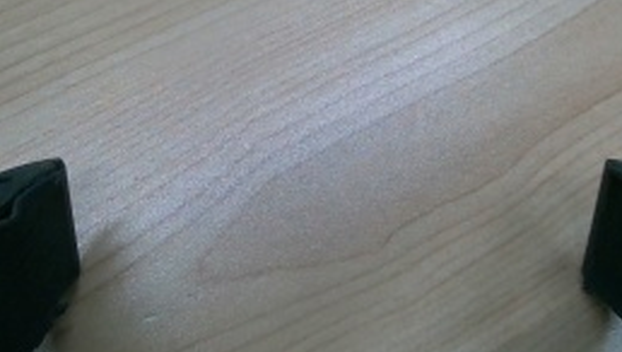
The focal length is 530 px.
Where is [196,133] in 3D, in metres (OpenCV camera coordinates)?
(-0.024, -0.009, 0.108)

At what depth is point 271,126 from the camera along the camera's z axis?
0.359 ft

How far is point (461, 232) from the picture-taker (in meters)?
0.103

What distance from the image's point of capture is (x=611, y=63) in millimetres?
121

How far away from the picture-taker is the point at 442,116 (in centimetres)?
11.3

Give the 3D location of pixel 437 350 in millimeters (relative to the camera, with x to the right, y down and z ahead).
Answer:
(22, 30, 94)

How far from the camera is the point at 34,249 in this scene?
0.234ft

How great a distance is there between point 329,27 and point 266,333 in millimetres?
69

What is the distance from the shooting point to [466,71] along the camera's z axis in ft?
0.387

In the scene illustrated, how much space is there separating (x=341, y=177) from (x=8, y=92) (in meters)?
0.074

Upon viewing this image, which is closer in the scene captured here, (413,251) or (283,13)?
(413,251)

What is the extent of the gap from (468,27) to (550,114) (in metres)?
0.027

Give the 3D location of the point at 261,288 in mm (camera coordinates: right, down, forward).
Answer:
(-9, 20, 96)

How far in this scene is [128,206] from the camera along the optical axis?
101mm

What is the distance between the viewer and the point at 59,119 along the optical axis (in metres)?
0.107

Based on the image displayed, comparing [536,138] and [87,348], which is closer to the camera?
[87,348]

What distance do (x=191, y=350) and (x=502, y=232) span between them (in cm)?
6.2

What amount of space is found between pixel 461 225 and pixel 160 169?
6.0 cm

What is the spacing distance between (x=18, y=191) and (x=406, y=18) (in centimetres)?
9.1

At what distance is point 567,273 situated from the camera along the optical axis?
0.101 metres

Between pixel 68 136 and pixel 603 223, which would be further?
pixel 68 136
